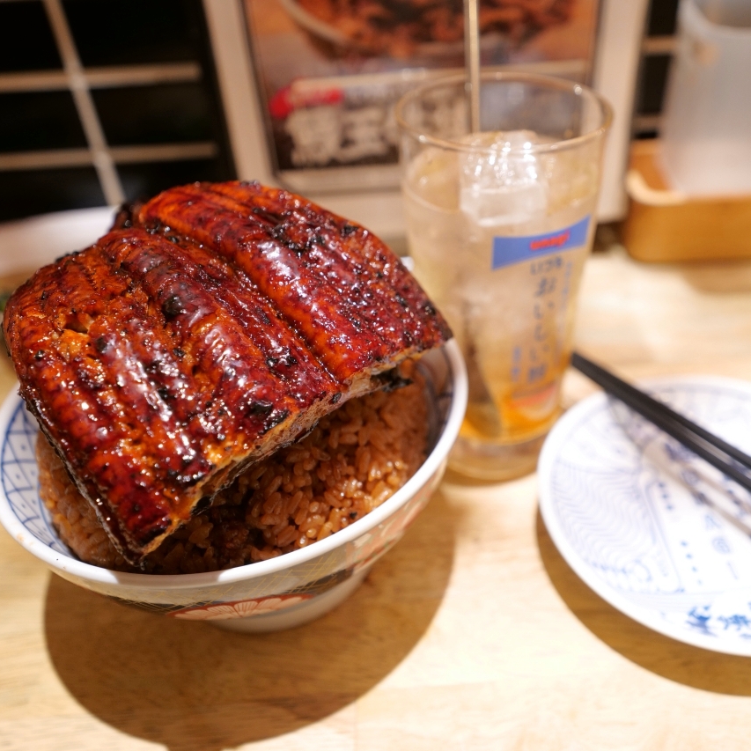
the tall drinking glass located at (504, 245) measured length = 15.1 centimetres
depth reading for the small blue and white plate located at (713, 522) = 34.4 centimetres
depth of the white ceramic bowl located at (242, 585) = 24.8 centimetres
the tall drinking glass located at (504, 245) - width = 6.8 centimetres
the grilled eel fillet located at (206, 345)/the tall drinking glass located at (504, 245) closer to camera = the grilled eel fillet
